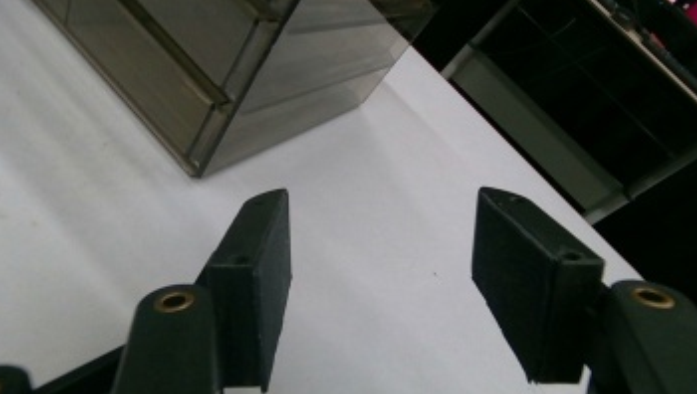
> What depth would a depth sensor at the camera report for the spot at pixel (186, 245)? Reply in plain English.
From where the picture was taken, the spot at pixel (186, 245) is about 14.3 cm away.
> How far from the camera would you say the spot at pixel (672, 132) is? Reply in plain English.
Looking through the camera, the spot at pixel (672, 132) is about 148.7 cm away.
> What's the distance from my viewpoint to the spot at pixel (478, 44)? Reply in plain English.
The camera is separated from the spot at pixel (478, 44) by 162.8 cm.
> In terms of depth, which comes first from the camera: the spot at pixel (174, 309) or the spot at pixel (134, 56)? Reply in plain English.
Of the spot at pixel (134, 56) and the spot at pixel (174, 309), the one nearer the lens is the spot at pixel (174, 309).
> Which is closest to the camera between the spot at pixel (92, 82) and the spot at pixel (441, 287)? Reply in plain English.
Between the spot at pixel (92, 82) and the spot at pixel (441, 287), the one more in the foreground is the spot at pixel (92, 82).
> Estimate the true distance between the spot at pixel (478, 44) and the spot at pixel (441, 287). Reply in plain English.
The actual distance between the spot at pixel (478, 44) and the spot at pixel (441, 287) is close to 161.8 cm.
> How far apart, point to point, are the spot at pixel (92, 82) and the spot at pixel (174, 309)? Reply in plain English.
distance from the spot at pixel (92, 82) to the spot at pixel (174, 309) is roughly 13.4 cm
